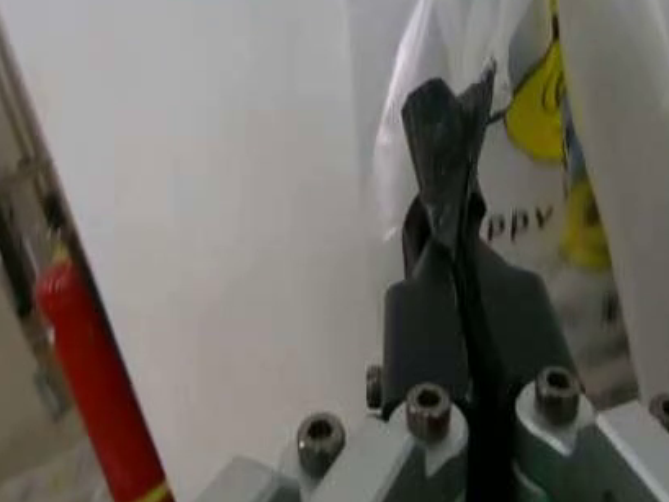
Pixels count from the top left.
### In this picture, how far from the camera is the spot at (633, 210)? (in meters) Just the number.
0.295

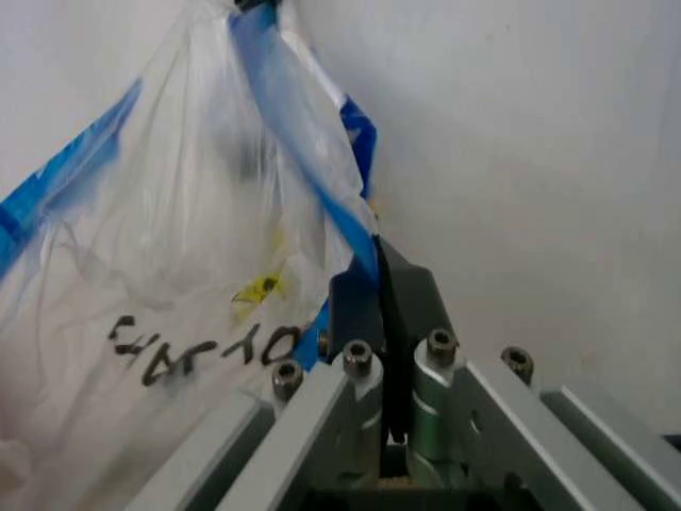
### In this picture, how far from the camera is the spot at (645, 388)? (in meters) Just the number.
0.451

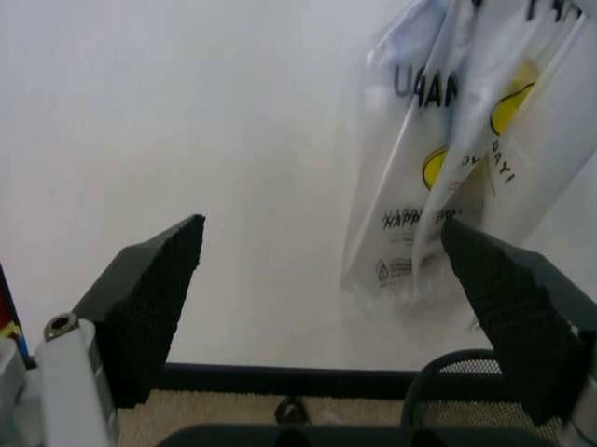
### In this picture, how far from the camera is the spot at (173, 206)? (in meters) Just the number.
0.506

